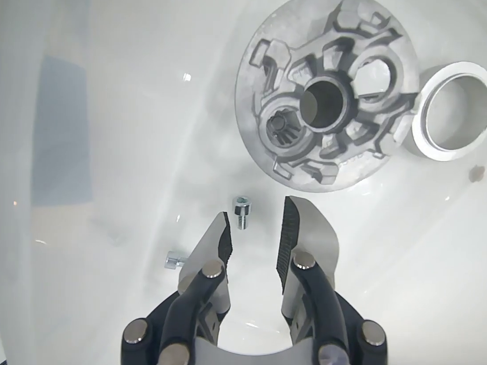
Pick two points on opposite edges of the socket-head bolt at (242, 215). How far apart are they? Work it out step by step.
Real span ≈ 2.4 cm
Endpoints: (242, 196), (242, 230)
Span in the image = 230 − 196 = 34 px
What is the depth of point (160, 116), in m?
0.12
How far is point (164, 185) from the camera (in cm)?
13.5
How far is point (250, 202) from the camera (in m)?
0.14
